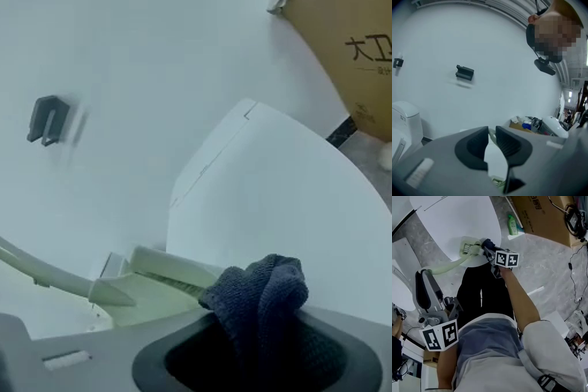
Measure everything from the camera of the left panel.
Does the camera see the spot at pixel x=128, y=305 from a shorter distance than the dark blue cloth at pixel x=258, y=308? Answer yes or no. no
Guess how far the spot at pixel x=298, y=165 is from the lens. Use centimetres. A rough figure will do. 18 cm
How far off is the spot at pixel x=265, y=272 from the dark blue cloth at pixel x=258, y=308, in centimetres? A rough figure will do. 2 cm
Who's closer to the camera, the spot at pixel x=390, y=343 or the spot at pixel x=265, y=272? the spot at pixel x=390, y=343
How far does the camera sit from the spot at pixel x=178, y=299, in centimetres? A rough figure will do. 13 cm
